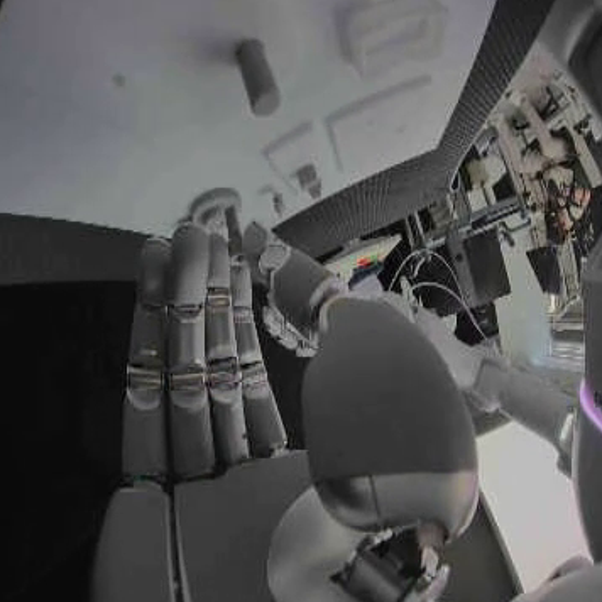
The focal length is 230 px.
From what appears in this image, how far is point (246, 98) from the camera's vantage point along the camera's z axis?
0.139 m

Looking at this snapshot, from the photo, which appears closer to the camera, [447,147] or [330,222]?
[447,147]

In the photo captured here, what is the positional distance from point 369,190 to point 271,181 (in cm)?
21.3

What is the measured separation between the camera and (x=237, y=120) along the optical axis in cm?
15.5

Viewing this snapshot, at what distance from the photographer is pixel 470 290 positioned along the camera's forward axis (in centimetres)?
103.2

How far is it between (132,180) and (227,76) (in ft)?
0.343

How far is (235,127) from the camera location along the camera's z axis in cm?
16.1

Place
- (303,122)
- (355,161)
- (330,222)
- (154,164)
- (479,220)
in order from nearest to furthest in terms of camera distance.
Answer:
(154,164)
(303,122)
(355,161)
(330,222)
(479,220)

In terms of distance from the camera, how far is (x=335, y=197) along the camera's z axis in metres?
0.370

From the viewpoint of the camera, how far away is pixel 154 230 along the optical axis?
0.229m

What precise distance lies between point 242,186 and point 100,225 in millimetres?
164

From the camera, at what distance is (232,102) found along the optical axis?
137mm

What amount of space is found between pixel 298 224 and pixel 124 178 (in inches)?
12.32

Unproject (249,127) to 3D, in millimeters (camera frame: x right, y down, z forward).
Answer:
(-42, -117, 167)

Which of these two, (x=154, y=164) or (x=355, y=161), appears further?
(x=355, y=161)

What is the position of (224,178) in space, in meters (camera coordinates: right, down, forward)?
(-0.077, -0.102, 0.212)

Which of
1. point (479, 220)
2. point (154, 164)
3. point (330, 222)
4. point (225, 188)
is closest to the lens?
point (154, 164)

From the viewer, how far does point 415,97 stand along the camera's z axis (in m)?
0.181

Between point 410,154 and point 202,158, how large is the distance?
29.4cm

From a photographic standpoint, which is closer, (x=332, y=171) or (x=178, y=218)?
(x=178, y=218)

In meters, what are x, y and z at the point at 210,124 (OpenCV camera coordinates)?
(-0.067, -0.109, 0.146)

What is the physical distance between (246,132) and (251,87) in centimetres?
8.2

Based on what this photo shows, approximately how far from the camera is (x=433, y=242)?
1.114 m
